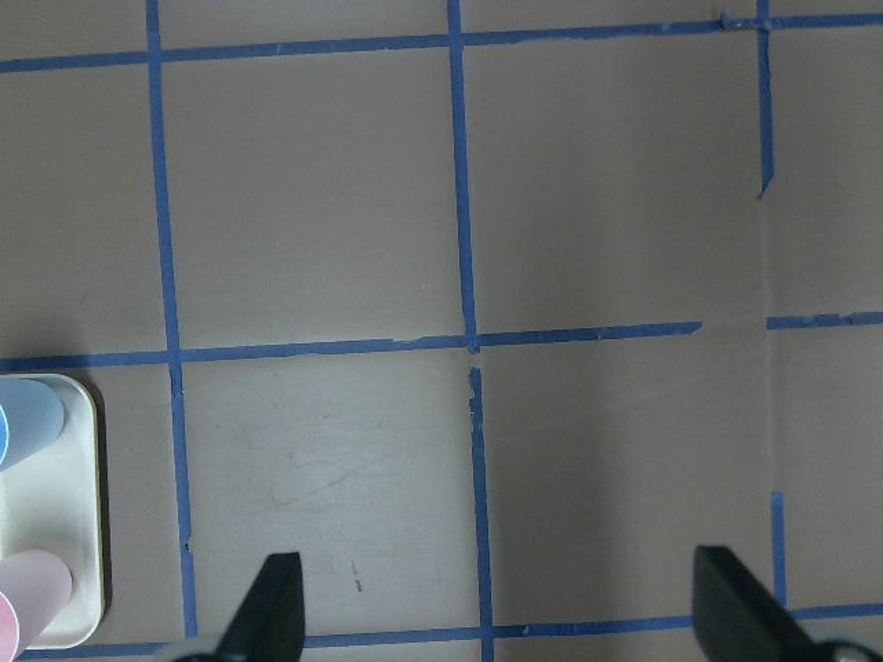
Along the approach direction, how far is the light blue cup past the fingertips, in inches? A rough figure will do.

12

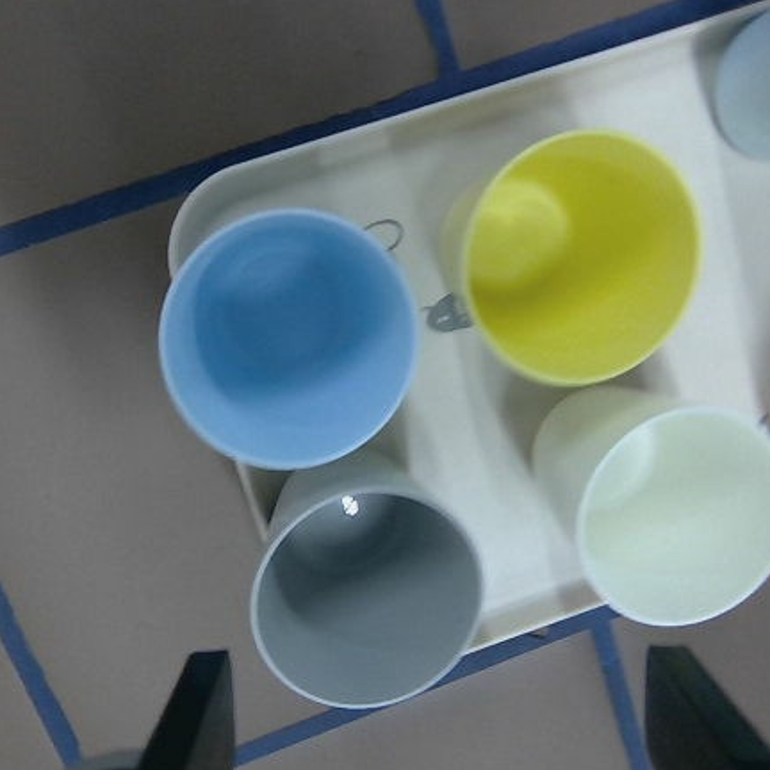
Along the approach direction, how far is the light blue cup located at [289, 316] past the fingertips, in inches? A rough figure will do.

6

